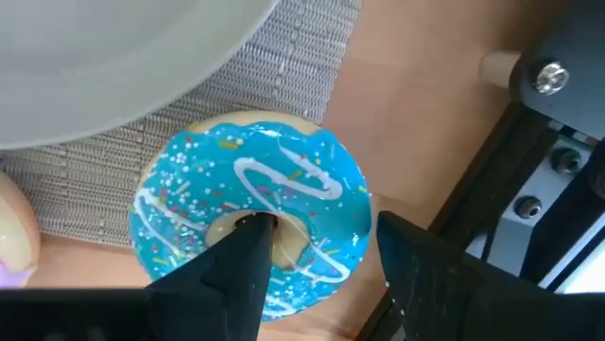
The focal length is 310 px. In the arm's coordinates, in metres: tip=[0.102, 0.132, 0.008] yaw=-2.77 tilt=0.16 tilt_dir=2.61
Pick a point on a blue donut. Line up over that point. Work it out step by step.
Blue donut: at (217, 175)
Spot straight below the gripper: (333, 224)
Offset right in the picture ~ -0.036 m
Offset up in the picture ~ 0.026 m
Picture right, in the arm's axes = (cos(yaw), sin(yaw)) = (cos(-2.77), sin(-2.77)) = (-0.932, -0.363)
Picture up, in the arm's axes = (-sin(yaw), cos(yaw)) = (0.363, -0.932)
Move = offset right * picture right + offset up * picture up = -0.036 * (-0.932, -0.363) + 0.026 * (0.363, -0.932) = (0.043, -0.011) m
Goal = tip + move = (0.102, 0.132) + (0.043, -0.011) = (0.145, 0.121) m
Length of the move = sqrt(0.043**2 + (-0.011)**2) = 0.044 m
Already lined up (within 0.02 m)? 0.044 >= 0.02, so no
